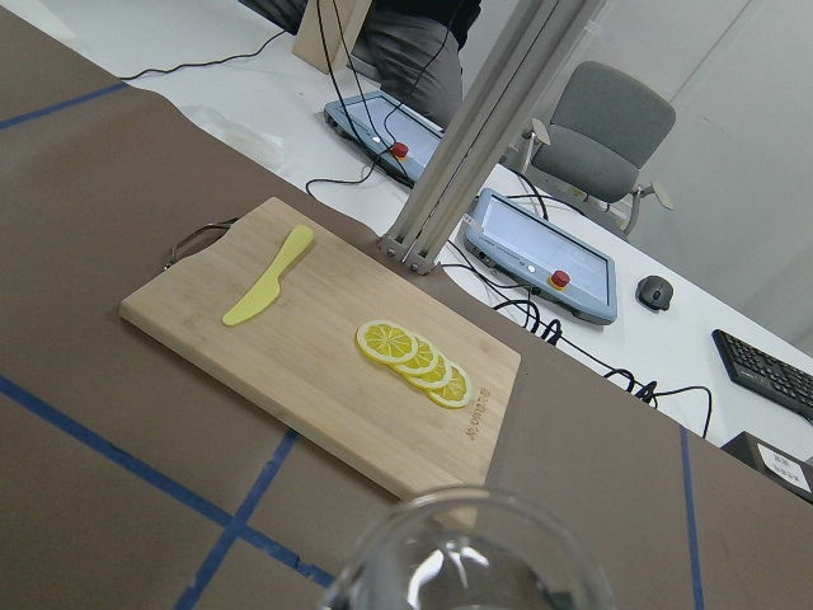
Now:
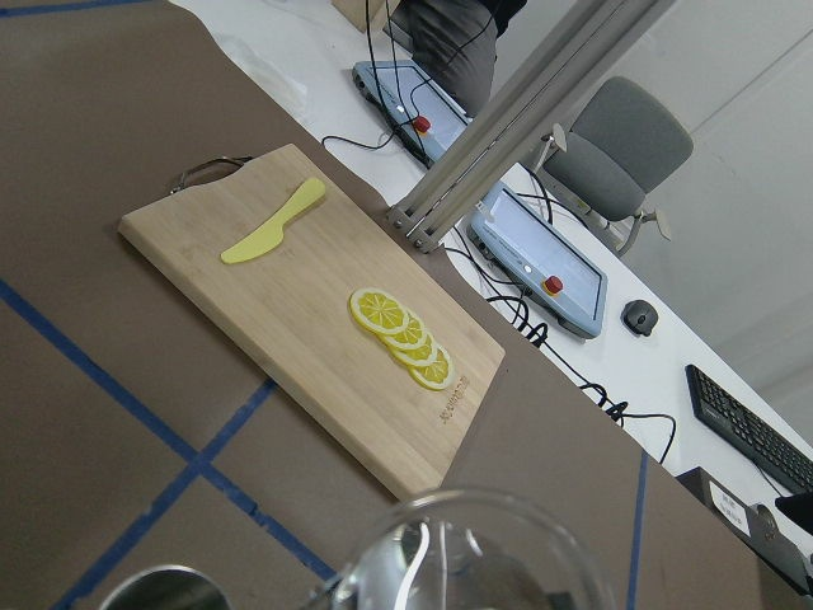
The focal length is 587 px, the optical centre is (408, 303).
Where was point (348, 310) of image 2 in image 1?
[356, 347]
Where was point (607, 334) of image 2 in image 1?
[625, 317]
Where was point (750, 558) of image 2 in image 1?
[811, 513]
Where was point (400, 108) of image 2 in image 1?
[376, 139]
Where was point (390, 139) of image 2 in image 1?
[372, 170]
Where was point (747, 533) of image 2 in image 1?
[806, 488]
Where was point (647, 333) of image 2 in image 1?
[665, 307]
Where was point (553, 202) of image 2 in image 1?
[544, 197]
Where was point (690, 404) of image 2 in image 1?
[723, 370]
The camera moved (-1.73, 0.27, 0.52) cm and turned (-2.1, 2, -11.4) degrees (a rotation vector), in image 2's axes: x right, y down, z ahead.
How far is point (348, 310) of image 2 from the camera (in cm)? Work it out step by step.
In image 1: (356, 347)
Lens distortion: small
With the camera's turn undone = (356, 347) rotated by (2.1, -2, 11.4) degrees = (330, 312)
Parallax in x = 330 − 348 = -18 px
Pixels from centre = 330 − 408 = -78 px
Depth = (focal length × move right − pixels from centre × move ahead) / parallax = (587 × (-1.73) − (-78) × 0.52) / (-18) = (-1015.51 − (-40.56)) / (-18) = -974.95 / (-18) = 54.2 cm
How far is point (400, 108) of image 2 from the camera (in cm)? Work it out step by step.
In image 1: (376, 139)
Lens distortion: small
With the camera's turn undone = (376, 139) rotated by (2.1, -2, 11.4) degrees = (391, 110)
Parallax in x = 391 − 400 = -9 px, too small to triangulate
Depth by eye ≈ 105.2 cm
